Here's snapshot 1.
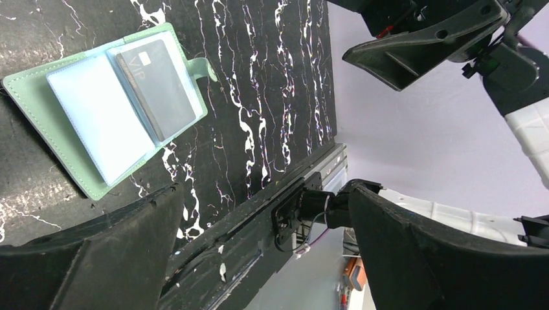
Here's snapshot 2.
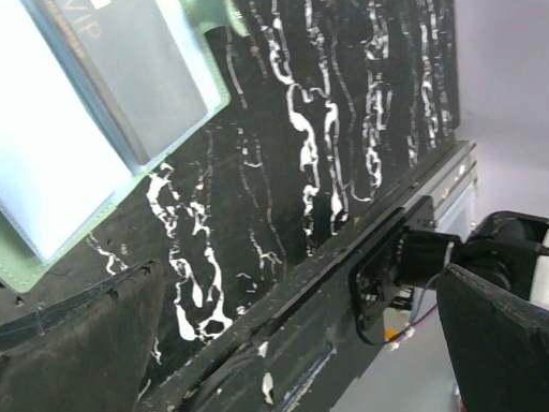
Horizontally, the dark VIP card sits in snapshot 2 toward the left.
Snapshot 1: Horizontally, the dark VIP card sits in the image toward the left.
